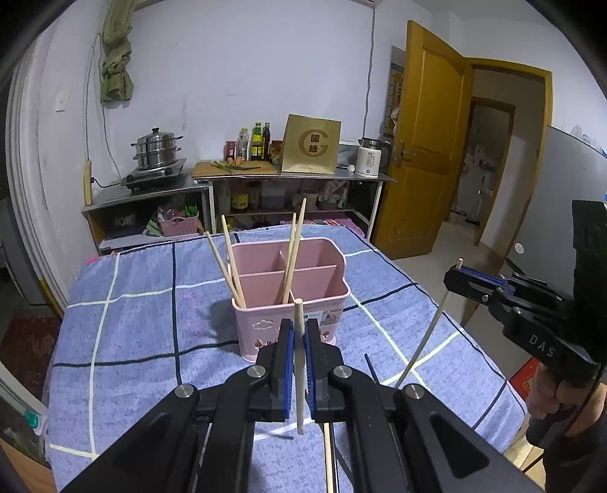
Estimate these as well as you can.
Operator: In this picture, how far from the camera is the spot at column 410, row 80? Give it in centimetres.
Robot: approximately 102.1 centimetres
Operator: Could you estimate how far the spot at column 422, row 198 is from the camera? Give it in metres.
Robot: approximately 1.620 metres
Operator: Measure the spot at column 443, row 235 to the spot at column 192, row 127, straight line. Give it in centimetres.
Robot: approximately 284.7 centimetres
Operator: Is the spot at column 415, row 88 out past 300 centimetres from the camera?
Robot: nope
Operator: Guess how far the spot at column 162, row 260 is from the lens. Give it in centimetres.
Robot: approximately 46.9 centimetres
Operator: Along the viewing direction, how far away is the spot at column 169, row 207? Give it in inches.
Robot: approximately 42.2 inches
